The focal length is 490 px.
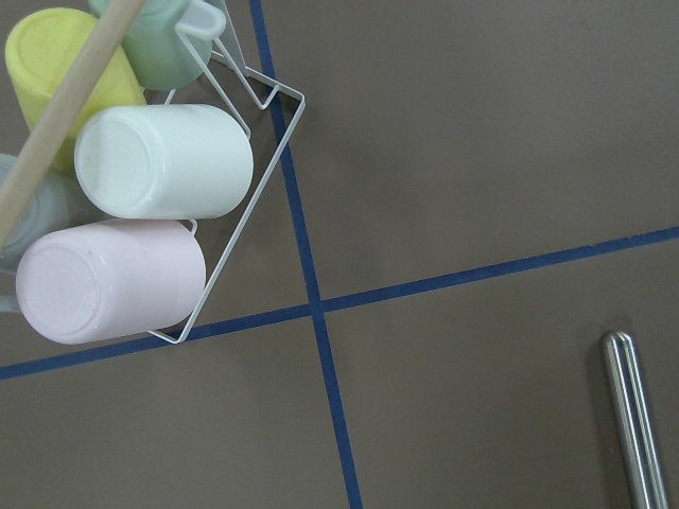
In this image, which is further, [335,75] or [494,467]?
[335,75]

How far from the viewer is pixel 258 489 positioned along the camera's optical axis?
1.265ft

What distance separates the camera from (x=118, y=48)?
272 millimetres

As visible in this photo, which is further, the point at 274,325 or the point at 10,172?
the point at 274,325

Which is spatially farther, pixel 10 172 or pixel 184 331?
pixel 184 331

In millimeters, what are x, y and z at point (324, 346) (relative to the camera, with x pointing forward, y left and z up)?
(398, 13, -72)

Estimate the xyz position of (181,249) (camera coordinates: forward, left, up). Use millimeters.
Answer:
(296, 95, 5)

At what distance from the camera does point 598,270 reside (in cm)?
40.7

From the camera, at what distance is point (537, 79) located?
424 millimetres

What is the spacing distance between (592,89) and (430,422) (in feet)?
1.028

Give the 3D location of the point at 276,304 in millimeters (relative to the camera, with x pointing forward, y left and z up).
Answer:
(401, 52, -39)

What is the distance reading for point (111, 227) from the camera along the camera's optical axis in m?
0.263

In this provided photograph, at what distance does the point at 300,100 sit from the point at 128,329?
24.3 centimetres

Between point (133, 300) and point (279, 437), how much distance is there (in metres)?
0.189

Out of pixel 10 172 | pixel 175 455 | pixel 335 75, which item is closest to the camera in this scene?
pixel 10 172

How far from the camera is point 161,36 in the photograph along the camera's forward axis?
276mm

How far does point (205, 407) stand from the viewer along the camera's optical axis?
0.392m

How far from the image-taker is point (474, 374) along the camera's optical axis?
39.7 centimetres

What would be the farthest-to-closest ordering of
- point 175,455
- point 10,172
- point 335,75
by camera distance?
point 335,75
point 175,455
point 10,172

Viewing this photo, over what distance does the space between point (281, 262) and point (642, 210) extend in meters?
0.304

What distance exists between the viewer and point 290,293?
402mm

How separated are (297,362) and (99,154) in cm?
21.7

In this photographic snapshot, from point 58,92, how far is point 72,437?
0.907ft
